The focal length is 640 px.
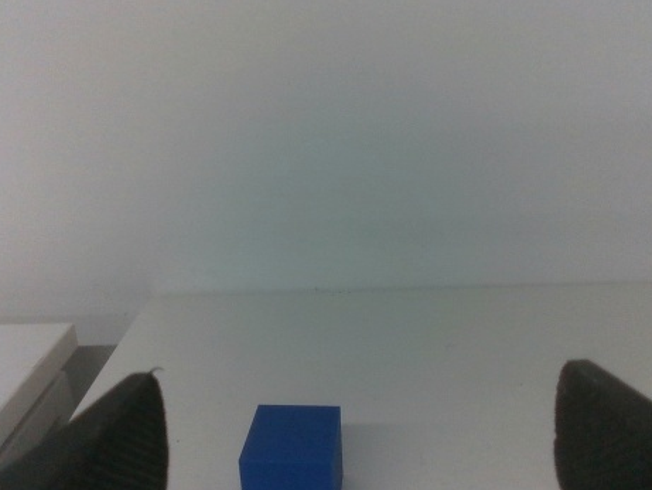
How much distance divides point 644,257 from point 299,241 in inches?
13.21

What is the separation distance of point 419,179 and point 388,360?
178 millimetres

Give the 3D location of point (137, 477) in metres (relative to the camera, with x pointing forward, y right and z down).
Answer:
(0.105, -0.031, 0.038)

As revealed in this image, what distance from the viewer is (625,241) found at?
2.014 ft

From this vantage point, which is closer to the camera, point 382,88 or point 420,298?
point 382,88

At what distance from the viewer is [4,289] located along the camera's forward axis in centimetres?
65.9

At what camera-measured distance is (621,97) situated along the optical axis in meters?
0.563

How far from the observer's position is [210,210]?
2.030ft

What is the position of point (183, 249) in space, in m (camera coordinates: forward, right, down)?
(0.636, -0.141, 0.005)

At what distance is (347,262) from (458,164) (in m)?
0.143

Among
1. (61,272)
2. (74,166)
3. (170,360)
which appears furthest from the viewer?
(61,272)

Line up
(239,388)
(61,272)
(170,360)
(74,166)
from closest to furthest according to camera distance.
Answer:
(239,388)
(170,360)
(74,166)
(61,272)

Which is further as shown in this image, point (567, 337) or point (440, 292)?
point (440, 292)

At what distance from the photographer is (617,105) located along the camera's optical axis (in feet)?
1.858

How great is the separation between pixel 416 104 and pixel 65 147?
0.325 meters

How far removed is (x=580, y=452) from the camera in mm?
107

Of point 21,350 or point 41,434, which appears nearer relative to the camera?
point 41,434

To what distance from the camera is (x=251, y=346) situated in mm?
550

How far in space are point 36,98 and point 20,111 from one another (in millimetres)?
20

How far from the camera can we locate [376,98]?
22.53 inches

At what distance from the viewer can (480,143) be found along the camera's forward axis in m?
0.584

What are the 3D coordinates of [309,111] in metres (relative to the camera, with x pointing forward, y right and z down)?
(0.579, -0.015, -0.121)

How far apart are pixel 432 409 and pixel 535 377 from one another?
0.091 metres
